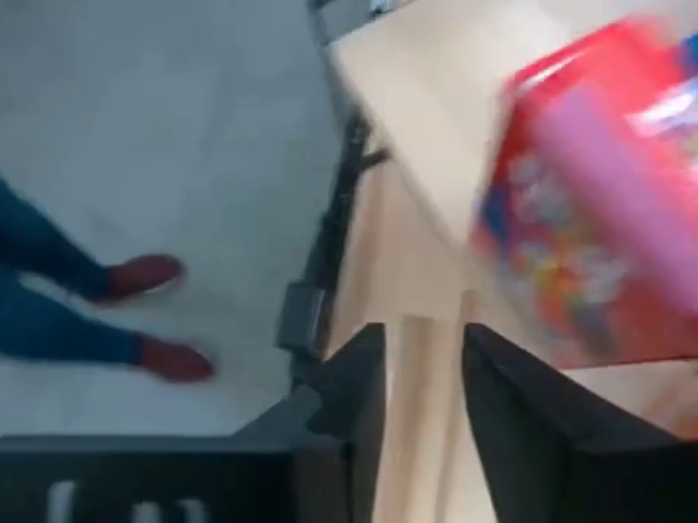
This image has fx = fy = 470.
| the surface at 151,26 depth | 157.1cm |
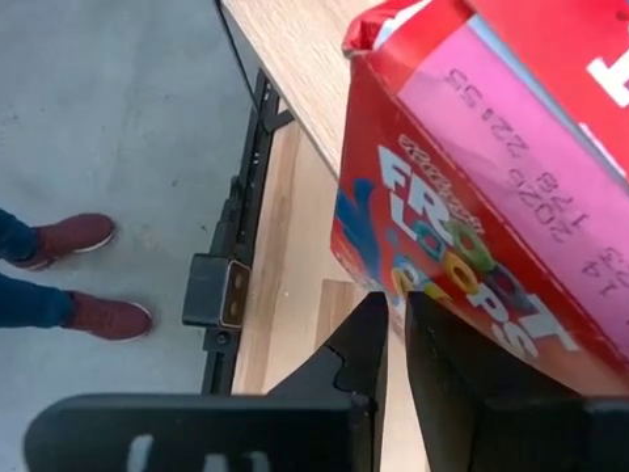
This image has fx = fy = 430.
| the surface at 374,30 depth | 7.6cm |
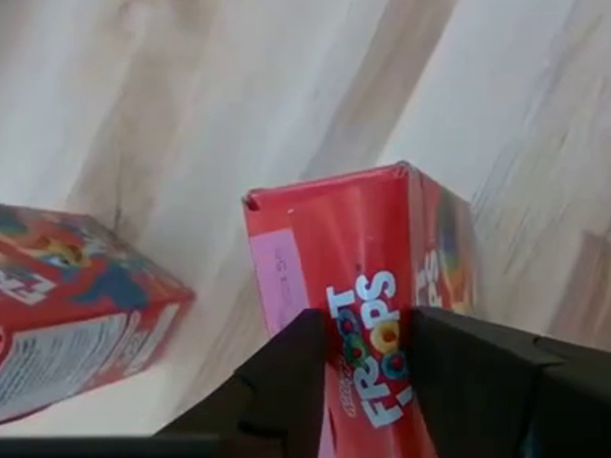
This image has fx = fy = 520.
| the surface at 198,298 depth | 25.0cm |
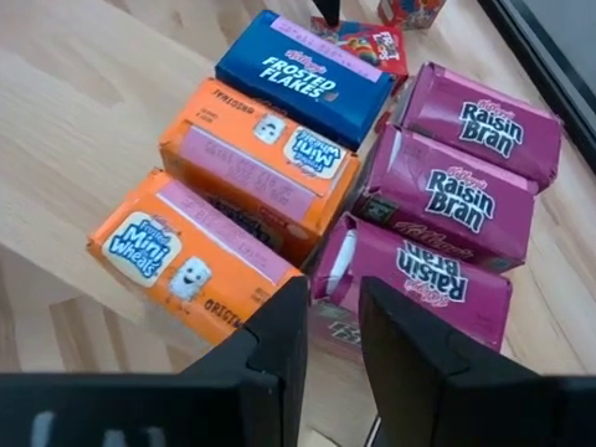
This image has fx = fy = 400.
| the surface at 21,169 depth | 26.4cm |
